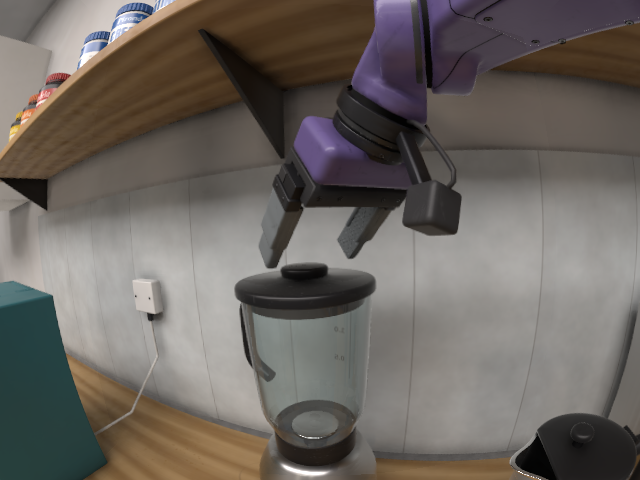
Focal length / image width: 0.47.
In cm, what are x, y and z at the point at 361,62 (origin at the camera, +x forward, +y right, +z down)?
(16.0, 2.5, -10.8)

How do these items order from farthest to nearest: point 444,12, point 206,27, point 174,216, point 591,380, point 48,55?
point 48,55, point 174,216, point 591,380, point 206,27, point 444,12

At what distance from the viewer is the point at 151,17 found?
232 millimetres

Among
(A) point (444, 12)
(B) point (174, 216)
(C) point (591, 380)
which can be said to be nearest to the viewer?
(A) point (444, 12)

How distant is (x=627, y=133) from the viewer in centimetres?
28.6

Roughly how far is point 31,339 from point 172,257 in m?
0.327

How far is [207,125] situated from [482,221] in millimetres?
503

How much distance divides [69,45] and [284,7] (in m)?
1.235

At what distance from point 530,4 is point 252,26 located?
11.69 inches

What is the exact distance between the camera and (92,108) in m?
0.384

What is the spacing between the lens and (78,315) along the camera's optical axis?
73.4 centimetres

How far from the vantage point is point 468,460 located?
0.385m

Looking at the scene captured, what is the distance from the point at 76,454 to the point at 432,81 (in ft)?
2.262

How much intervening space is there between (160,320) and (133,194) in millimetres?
292

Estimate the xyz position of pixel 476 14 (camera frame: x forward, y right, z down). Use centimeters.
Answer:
(8.5, 6.3, -9.1)

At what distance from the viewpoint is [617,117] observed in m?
0.289

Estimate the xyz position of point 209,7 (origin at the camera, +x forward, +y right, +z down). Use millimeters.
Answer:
(223, -111, -233)

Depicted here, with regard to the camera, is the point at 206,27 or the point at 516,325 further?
the point at 516,325

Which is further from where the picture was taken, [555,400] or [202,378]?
[202,378]

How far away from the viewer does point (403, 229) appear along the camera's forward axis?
0.419 m

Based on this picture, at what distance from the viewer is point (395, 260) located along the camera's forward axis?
16.76 inches

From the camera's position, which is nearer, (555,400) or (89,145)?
(555,400)

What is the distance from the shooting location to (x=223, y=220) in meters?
0.511
